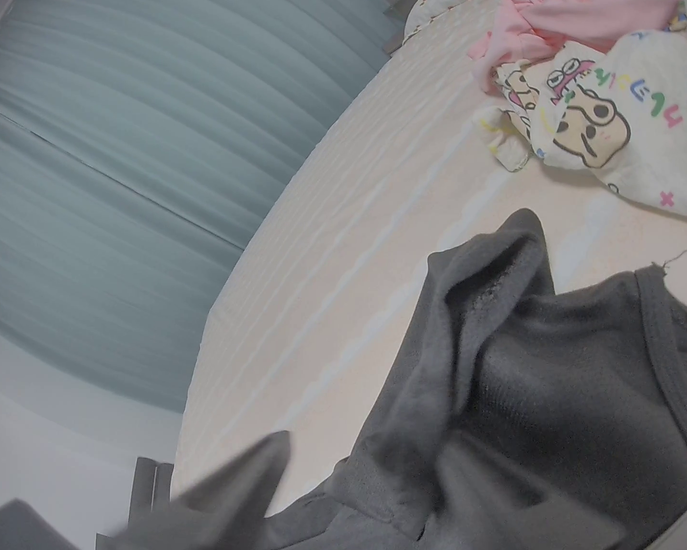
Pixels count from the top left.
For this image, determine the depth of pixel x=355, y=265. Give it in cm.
24.4 centimetres
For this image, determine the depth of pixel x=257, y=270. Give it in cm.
61.4 centimetres
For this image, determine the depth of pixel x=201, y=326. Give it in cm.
152.7 centimetres
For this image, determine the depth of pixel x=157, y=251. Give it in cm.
123.3 centimetres
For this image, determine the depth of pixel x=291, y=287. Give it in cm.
35.9 centimetres
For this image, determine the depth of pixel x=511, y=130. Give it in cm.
13.2 centimetres
